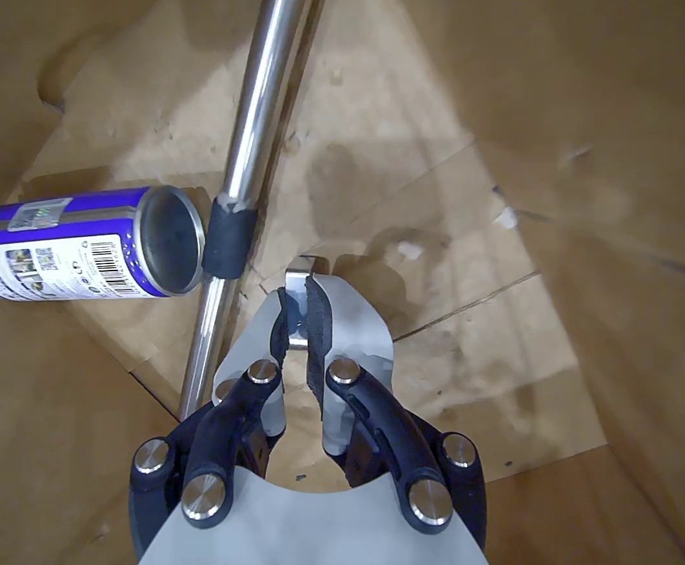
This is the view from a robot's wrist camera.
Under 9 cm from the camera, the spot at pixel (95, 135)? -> no
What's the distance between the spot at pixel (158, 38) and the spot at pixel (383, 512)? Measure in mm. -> ~172 mm
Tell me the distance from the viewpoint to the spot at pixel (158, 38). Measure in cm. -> ~11.7 cm
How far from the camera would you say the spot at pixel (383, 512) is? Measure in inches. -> ~2.3 in
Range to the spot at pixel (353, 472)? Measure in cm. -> ~8.1 cm
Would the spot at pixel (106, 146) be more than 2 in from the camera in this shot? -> yes
